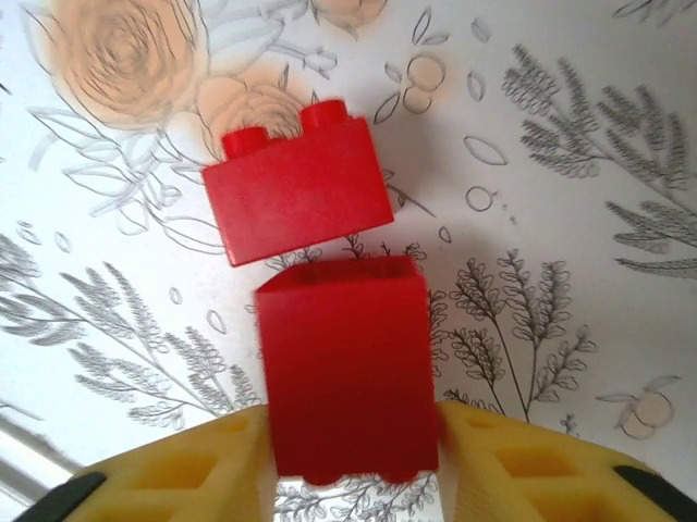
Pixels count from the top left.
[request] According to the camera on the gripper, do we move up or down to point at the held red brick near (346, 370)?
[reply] Go up.
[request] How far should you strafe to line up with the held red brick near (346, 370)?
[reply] My estimate is 2 millimeters left.
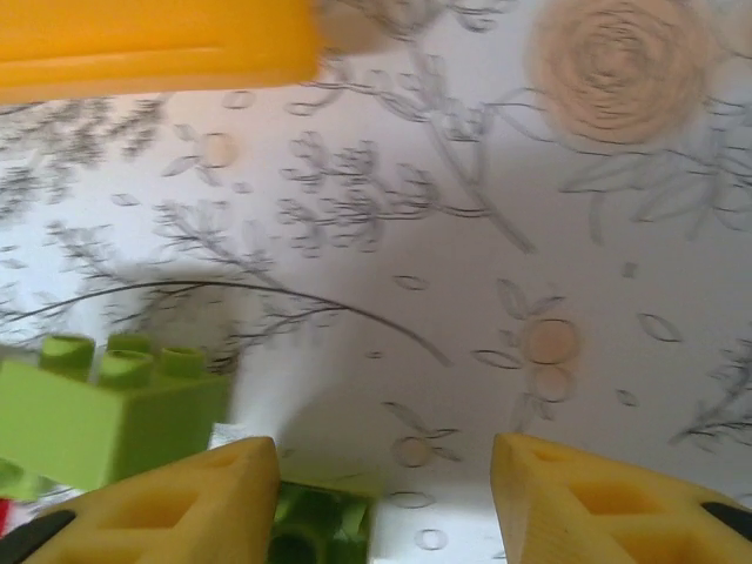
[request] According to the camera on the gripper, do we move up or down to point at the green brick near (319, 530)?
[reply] Go down.
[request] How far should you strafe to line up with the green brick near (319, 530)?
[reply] My estimate is 15 millimeters left.
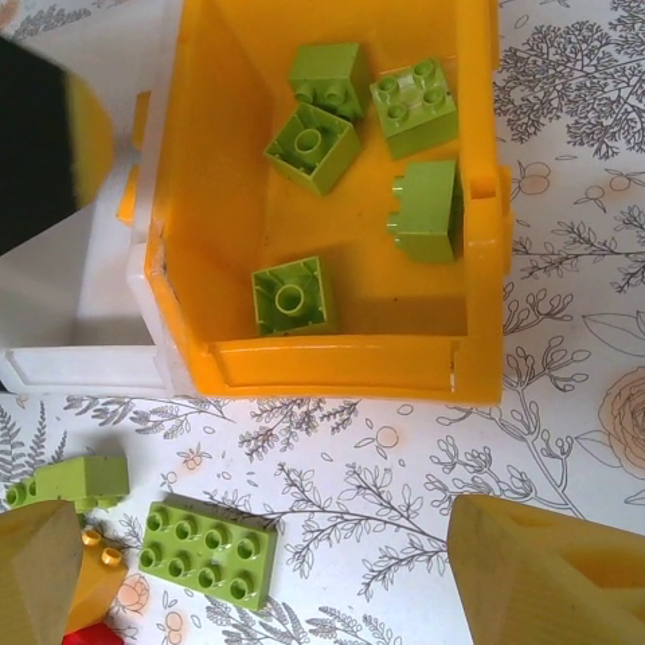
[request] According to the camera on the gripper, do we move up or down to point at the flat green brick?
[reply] Go down.
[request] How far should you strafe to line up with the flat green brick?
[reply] My estimate is 21 millimeters left.
